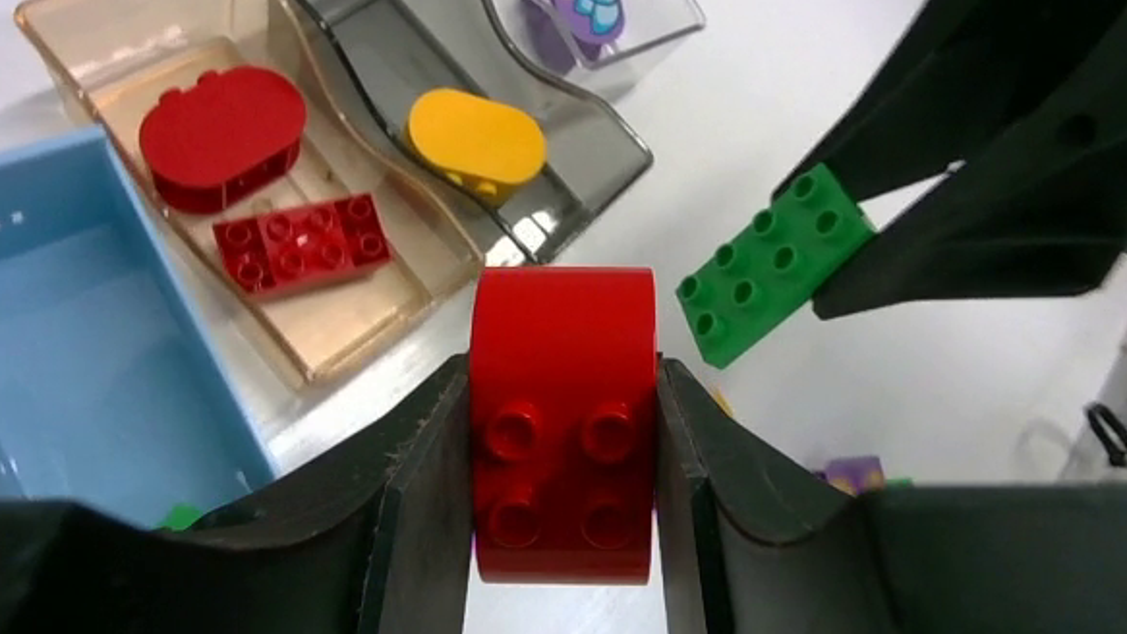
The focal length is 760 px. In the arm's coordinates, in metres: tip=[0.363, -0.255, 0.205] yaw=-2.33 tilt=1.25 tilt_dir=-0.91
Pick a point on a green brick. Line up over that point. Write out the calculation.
Green brick: at (762, 277)
Going straight down, the gripper lands at: (566, 373)
Error right in the picture ≈ 0.079 m
Error up in the picture ≈ 0.045 m
Picture right, in the arm's axes = (cos(yaw), sin(yaw)) = (cos(-2.33), sin(-2.33)) = (-0.688, -0.725)
Picture up, in the arm's axes = (-sin(yaw), cos(yaw)) = (0.725, -0.688)
Move = error right × picture right + error up × picture up = 0.079 × (-0.688, -0.725) + 0.045 × (0.725, -0.688) = (-0.022, -0.088) m
Target = tip + move = (0.363, -0.255) + (-0.022, -0.088) = (0.341, -0.343) m
Distance to move = √((-0.022)² + (-0.088)²) = 0.091 m
Lined up to begin with (within 0.02 m)? 0.091 ≥ 0.02, so no
